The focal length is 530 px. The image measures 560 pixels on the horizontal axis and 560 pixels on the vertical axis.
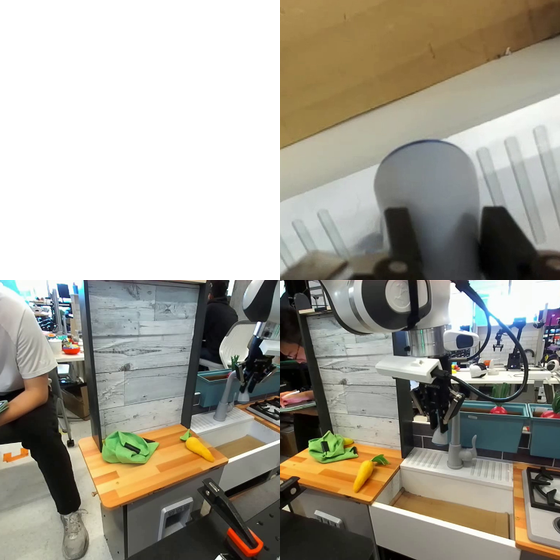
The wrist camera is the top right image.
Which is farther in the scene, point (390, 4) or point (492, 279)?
point (390, 4)

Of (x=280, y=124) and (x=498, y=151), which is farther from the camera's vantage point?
(x=280, y=124)

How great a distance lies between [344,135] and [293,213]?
0.088 m

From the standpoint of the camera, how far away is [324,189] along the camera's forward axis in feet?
1.118

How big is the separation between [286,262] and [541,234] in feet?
0.580

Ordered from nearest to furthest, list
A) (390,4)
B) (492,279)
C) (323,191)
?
(492,279), (323,191), (390,4)

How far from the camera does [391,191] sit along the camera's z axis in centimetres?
17.9

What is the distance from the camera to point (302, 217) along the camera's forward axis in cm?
34.5

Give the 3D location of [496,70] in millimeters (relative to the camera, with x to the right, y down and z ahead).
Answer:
(56, -51, 414)

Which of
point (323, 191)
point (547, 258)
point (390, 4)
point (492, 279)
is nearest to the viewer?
point (547, 258)

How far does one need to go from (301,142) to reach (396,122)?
87 mm

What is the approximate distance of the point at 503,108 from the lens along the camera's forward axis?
34.8 cm

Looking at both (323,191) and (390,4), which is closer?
(323,191)

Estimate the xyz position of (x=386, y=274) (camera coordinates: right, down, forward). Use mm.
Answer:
(-8, 31, 122)

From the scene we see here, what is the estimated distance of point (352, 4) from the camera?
1.287 feet

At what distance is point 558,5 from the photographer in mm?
416

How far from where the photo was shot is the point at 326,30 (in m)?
0.396

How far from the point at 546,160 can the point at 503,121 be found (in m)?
0.040

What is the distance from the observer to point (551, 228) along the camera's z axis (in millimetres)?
370

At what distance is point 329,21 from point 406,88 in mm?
80

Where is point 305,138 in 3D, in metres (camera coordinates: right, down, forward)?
(-0.095, -0.002, 0.435)

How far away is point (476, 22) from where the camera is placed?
41.8 centimetres
